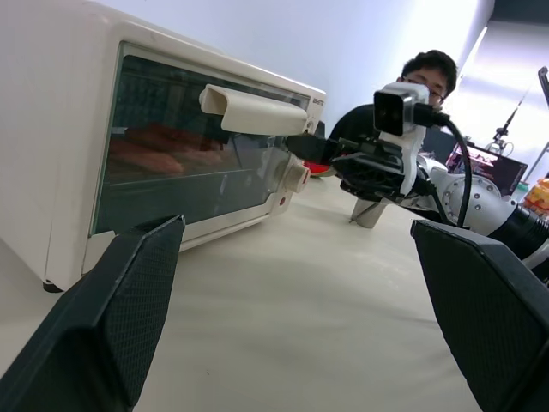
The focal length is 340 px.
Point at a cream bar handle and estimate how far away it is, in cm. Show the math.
Position in the image: (249, 113)
Opposite edges: (247, 133), (256, 96)
Apparent size = sqrt((256 - 247)^2 + (133 - 96)^2) = 38 px
Physical size ≈ 3.0 cm
Distance from the camera = focal length * physical size / apparent size = 340 * 3.0 / 38 = 26.8 cm
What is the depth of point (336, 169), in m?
0.334
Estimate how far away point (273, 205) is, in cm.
43.0
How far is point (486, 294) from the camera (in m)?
0.069
